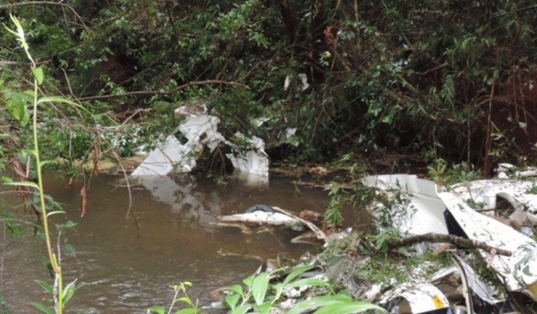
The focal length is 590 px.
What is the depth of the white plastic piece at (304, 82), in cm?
621.1
